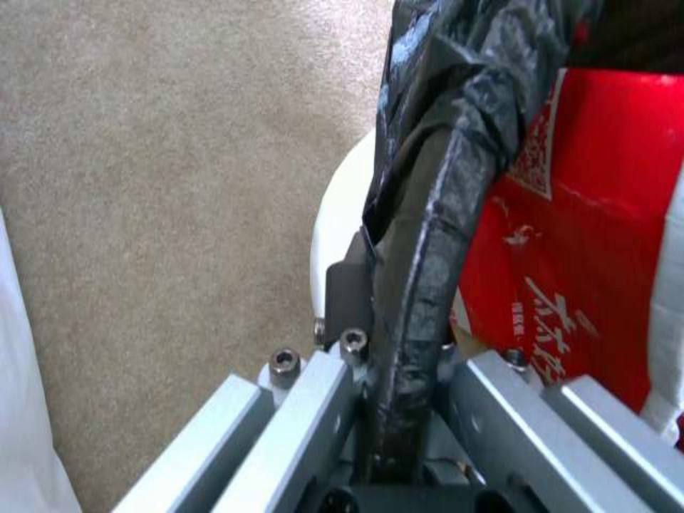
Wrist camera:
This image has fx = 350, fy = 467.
From the viewpoint of this photo, pixel [132, 354] is 14.2 inches away.
Pixel [237, 233] is at a depth of 17.3 inches.
In this photo, of pixel [45, 177] and pixel [198, 442], the one closer to the camera is pixel [198, 442].
From the look of it, pixel [142, 170] is 16.4 inches from the camera.
The z-distance from the camera to pixel [233, 276] is 16.6 inches.
In camera coordinates, pixel [210, 134] has a depth of 18.2 inches.
The actual distance between pixel [45, 177] and pixel [198, 442] is close to 17.3 inches.
